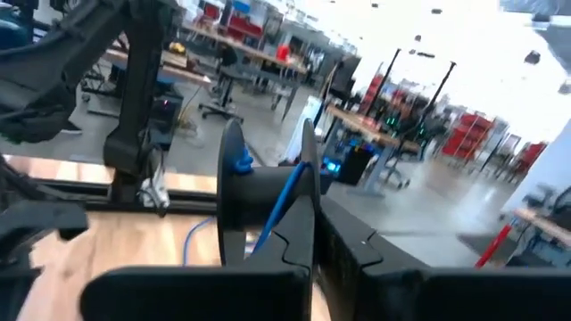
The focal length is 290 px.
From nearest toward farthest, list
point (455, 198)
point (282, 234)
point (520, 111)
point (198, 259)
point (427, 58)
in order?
point (282, 234), point (198, 259), point (427, 58), point (455, 198), point (520, 111)

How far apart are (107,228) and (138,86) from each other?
27.3 cm

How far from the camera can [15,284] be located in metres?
0.221

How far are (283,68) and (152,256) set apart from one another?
179.87 inches

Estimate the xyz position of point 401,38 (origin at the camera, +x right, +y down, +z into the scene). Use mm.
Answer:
(2004, -2026, 4865)

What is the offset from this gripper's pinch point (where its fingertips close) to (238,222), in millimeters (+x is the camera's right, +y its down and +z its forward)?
(-30, 9, 14)

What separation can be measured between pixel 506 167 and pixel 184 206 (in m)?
6.504

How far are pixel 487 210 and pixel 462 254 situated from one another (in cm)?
221.2

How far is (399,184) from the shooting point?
429.6 centimetres

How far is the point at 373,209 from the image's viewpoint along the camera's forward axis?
3147 millimetres

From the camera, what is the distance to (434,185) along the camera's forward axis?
4.934 m

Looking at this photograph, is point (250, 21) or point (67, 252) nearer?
point (67, 252)

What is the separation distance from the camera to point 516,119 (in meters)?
5.106

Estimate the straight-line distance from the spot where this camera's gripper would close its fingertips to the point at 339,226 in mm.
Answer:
34

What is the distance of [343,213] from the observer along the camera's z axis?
3.32 inches

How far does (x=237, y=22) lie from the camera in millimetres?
4780

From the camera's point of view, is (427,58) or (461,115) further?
(461,115)

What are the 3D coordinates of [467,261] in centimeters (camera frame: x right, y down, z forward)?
(181.7, 103.6, 282.8)

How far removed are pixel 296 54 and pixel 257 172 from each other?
5.230 metres

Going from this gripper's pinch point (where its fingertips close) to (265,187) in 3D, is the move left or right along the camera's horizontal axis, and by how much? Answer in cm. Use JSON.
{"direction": "left", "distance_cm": 1.9}

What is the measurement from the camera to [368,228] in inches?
2.93

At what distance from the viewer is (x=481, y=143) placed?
5477mm

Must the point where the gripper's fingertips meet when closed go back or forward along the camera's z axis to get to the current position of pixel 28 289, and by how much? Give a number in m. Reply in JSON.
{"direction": "forward", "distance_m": 0.123}

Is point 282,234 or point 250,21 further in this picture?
point 250,21

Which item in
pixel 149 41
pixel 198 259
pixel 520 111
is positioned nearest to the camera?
pixel 149 41

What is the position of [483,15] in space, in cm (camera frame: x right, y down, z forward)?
(272.1, -194.4, 388.8)

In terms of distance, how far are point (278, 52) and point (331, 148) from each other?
213.4 cm
